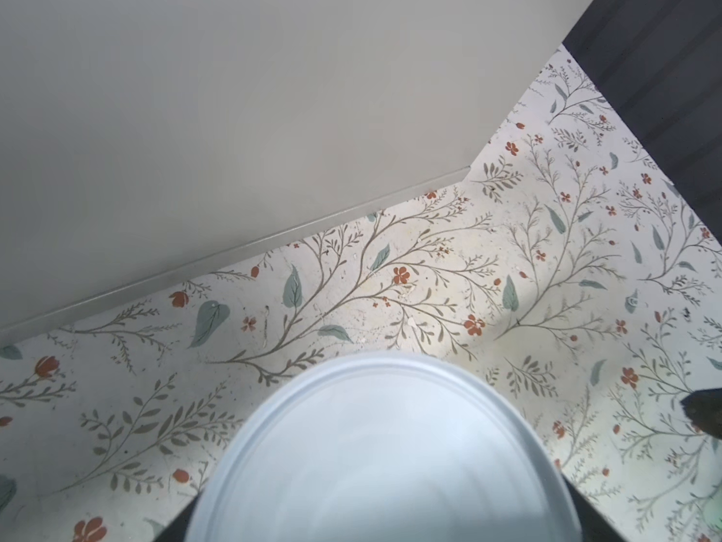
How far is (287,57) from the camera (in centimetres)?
12.9

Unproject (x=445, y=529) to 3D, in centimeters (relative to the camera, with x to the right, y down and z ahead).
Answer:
(1.7, 4.9, 6.4)

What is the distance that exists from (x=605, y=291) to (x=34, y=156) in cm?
41.8

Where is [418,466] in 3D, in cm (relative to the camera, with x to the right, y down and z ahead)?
(1.2, 3.8, 6.7)

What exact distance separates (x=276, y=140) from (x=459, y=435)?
0.147 m

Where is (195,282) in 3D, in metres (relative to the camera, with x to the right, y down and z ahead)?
(-0.118, 0.008, 0.246)

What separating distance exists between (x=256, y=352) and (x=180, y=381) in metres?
0.049

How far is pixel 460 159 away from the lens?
0.287 m

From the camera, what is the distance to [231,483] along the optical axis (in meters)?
0.064

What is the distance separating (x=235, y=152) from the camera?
15.9cm

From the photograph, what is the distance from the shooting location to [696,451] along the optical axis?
0.275m

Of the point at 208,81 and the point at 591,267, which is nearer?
the point at 208,81

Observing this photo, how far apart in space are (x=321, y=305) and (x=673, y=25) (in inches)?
22.12

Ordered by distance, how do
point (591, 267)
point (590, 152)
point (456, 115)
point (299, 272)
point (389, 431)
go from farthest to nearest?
1. point (590, 152)
2. point (591, 267)
3. point (299, 272)
4. point (456, 115)
5. point (389, 431)

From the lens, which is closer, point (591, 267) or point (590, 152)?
point (591, 267)

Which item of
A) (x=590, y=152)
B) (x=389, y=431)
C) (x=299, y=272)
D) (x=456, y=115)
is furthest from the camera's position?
(x=590, y=152)

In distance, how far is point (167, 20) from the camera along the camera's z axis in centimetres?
10.2

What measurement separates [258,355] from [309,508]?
18.3 centimetres

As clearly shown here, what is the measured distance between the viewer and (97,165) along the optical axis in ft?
0.439

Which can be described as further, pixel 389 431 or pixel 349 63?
pixel 349 63

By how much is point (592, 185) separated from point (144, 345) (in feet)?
1.514

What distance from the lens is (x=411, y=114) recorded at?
0.643 feet

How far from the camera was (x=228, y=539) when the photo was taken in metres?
0.061
